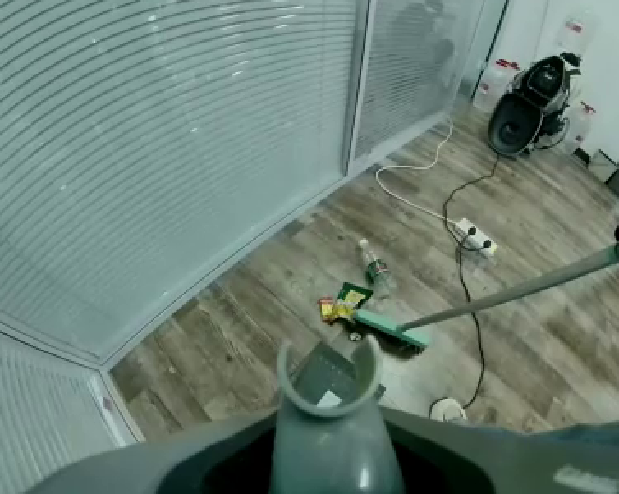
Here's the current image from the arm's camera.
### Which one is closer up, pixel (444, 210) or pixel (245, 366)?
pixel (245, 366)

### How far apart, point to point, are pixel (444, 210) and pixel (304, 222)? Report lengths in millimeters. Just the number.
645

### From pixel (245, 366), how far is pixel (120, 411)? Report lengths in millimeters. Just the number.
416

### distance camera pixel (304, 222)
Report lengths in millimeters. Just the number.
999

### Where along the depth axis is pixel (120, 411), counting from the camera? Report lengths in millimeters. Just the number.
521

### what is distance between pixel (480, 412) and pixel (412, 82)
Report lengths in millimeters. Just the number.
1405

